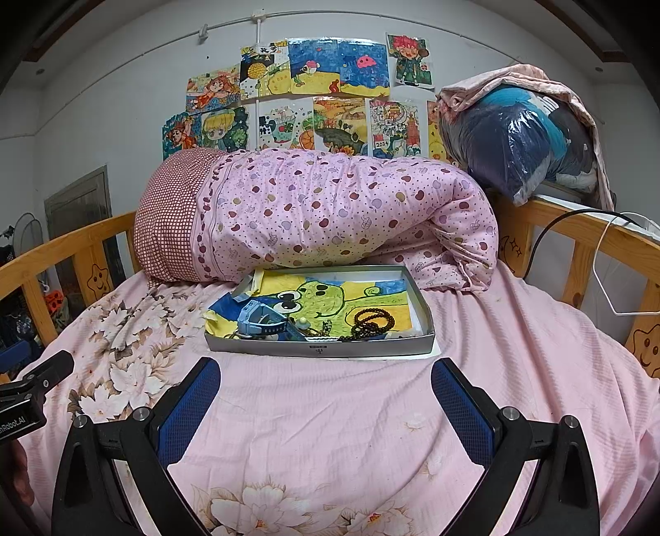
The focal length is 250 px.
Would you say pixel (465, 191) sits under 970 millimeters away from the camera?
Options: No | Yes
Yes
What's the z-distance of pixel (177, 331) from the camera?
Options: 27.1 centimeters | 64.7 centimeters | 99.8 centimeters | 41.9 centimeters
41.9 centimeters
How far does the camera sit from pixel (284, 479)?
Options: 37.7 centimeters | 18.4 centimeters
18.4 centimeters
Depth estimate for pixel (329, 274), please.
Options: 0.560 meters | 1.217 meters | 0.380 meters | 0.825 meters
0.560 meters
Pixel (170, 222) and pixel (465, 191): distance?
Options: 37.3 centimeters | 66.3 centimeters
66.3 centimeters
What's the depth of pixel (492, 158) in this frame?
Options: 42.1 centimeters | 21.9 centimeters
42.1 centimeters
